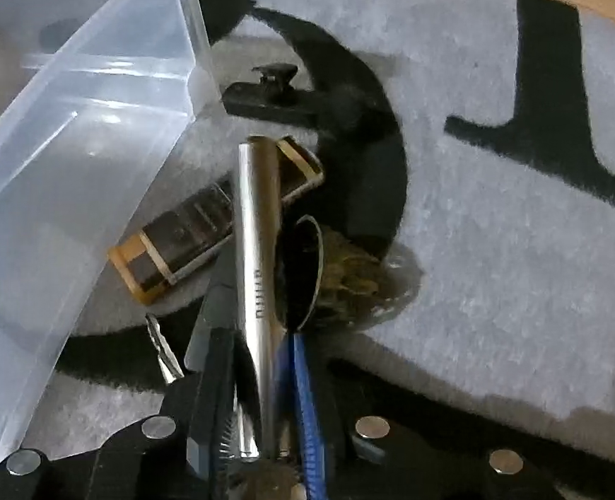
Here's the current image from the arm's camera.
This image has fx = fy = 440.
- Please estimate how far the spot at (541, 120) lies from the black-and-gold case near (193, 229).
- about 15.8 cm
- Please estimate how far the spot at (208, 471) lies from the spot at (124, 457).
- about 1.5 cm
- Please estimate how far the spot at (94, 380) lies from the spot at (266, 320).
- about 6.5 cm
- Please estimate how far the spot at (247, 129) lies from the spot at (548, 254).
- about 12.9 cm
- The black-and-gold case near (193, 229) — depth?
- about 14.3 cm
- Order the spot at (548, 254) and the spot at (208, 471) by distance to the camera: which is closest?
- the spot at (208, 471)
